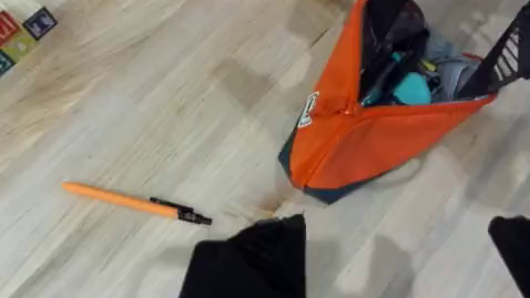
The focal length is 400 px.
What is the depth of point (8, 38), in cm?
38.5
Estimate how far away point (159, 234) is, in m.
0.40
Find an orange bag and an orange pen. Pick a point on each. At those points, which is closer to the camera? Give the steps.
Orange bag: at (350, 141), depth ≈ 34.8 cm
Orange pen: at (159, 207), depth ≈ 39.3 cm
Comparison: 34.8 < 39.3
Closer: orange bag
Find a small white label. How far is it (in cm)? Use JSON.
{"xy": [306, 120], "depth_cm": 38.7}
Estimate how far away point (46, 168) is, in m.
0.40
